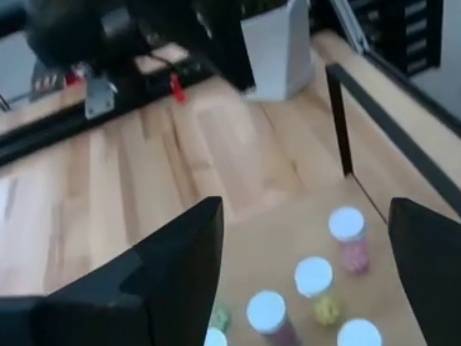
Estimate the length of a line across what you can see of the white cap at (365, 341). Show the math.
True size ≈ 2.6 cm
Endpoints: (337, 341), (381, 341)
Size in the image = 381 - 337 = 44 px
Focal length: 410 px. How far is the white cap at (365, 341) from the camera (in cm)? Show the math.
Distance from the camera = focal length * true size / size in the image = 410 * 2.6 / 44 = 24.2 cm
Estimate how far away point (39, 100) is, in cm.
78.6
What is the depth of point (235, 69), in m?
0.27
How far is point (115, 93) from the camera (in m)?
0.69
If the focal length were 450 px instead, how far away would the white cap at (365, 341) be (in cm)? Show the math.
Distance from the camera = focal length * true size / size in the image = 450 * 2.6 / 44 = 26.6 cm
